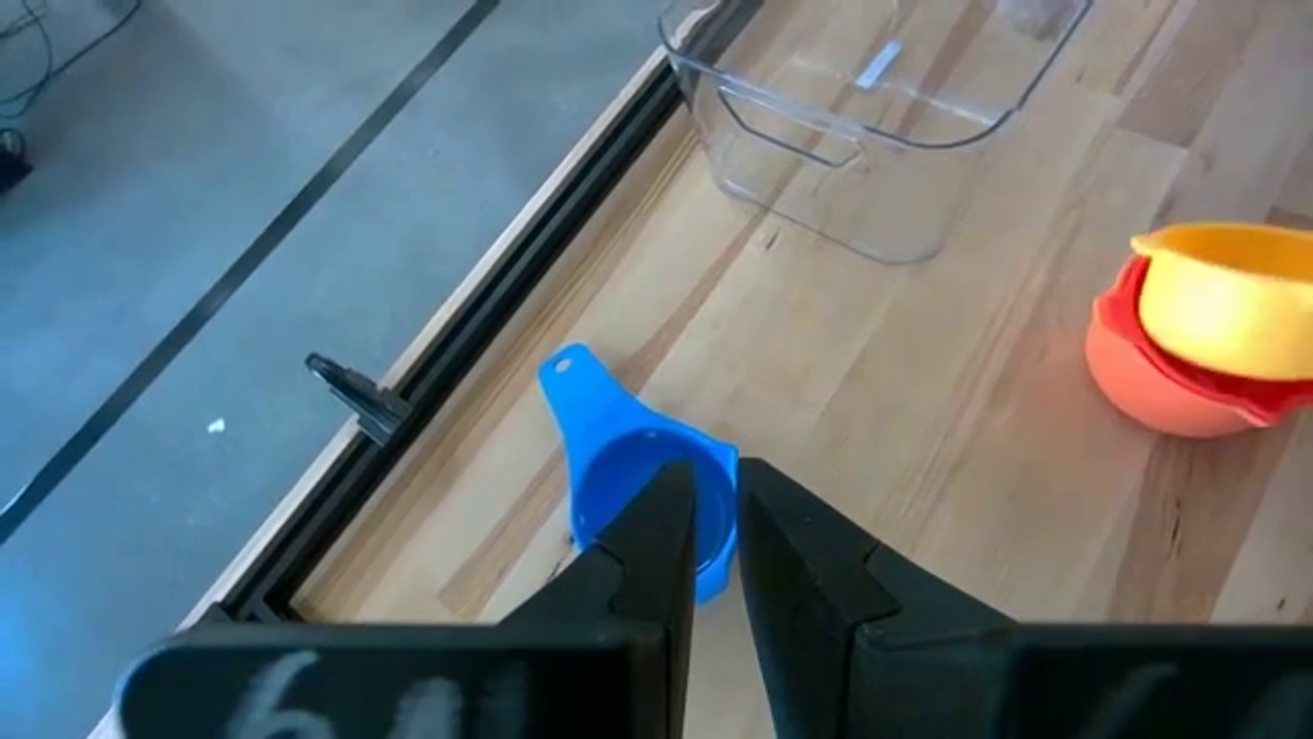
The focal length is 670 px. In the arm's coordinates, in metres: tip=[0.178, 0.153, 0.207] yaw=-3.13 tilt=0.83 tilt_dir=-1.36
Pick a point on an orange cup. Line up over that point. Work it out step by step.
Orange cup: at (1186, 401)
Going straight down, the gripper lands at: (790, 625)
Error right in the image ≈ 0.165 m
Error up in the image ≈ 0.074 m
Image right, in the arm's axes = (cos(yaw), sin(yaw)) = (cos(-3.13), sin(-3.13)) = (-1.000, -0.012)
Image up, in the arm's axes = (-sin(yaw), cos(yaw)) = (0.012, -1.000)
Move = error right · image right + error up · image up = 0.165 · (-1.000, -0.012) + 0.074 · (0.012, -1.000) = (-0.164, -0.076) m
Target = tip + move = (0.178, 0.153) + (-0.164, -0.076) = (0.014, 0.077) m
Length of the move = √((-0.164)² + (-0.076)²) = 0.181 m
Already lined up (within 0.02 m)? 0.181 ≥ 0.02, so no
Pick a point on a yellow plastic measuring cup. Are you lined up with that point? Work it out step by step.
Yellow plastic measuring cup: at (1227, 280)
Going straight down, the gripper lands at: (790, 625)
Error right in the image ≈ 0.165 m
Error up in the image ≈ 0.100 m
Image right, in the arm's axes = (cos(yaw), sin(yaw)) = (cos(-3.13), sin(-3.13)) = (-1.000, -0.012)
Image up, in the arm's axes = (-sin(yaw), cos(yaw)) = (0.012, -1.000)
Move = error right · image right + error up · image up = 0.165 · (-1.000, -0.012) + 0.100 · (0.012, -1.000) = (-0.164, -0.102) m
Target = tip + move = (0.178, 0.153) + (-0.164, -0.102) = (0.014, 0.051) m
Length of the move = √((-0.164)² + (-0.102)²) = 0.193 m
Lined up (within 0.02 m)? 0.193 ≥ 0.02, so no
